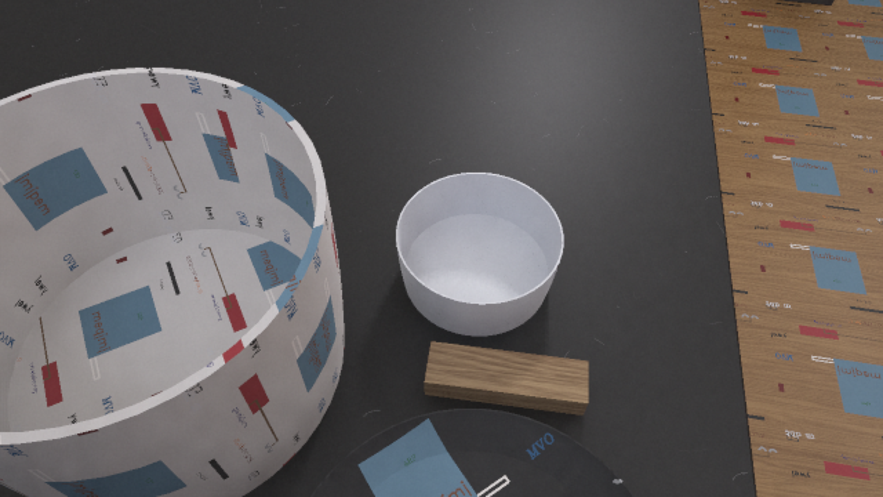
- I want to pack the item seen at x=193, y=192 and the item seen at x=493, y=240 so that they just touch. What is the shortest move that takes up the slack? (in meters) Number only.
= 0.038
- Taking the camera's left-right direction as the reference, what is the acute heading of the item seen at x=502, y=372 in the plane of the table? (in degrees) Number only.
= 8
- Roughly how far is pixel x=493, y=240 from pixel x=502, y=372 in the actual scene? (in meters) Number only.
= 0.105
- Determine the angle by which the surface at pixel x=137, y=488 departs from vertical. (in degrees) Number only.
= 2
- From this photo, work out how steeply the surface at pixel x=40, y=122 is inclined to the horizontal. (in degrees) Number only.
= 90
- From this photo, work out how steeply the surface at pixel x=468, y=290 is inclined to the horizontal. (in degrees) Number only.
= 0
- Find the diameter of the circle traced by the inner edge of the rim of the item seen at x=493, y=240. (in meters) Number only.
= 0.101
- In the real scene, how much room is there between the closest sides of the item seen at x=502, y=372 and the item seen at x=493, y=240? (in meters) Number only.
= 0.015
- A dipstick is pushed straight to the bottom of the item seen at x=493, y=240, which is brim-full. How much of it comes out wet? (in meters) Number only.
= 0.038
